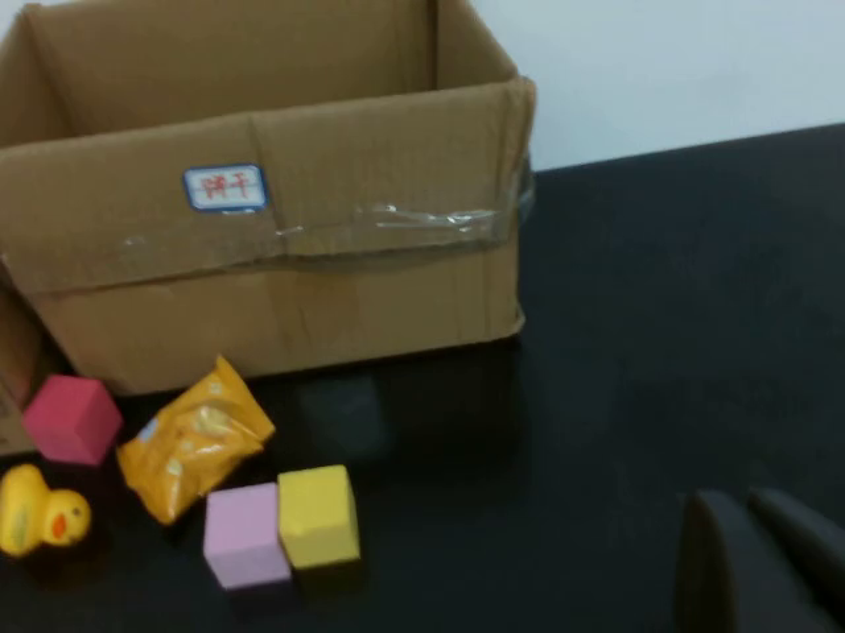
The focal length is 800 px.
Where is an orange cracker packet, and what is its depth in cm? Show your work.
Pixel: (215, 425)
Opposite edges: (136, 489), (251, 394)
Size in pixels = sqrt((251 - 136)^2 + (489 - 394)^2) = 149 px
Physical size ≈ 8.2 cm
Depth = focal length * physical size / size in pixels = 800 * 8.2 / 149 = 44.0 cm
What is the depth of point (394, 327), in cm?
50.4
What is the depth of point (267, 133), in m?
0.39
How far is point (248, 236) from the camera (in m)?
0.43
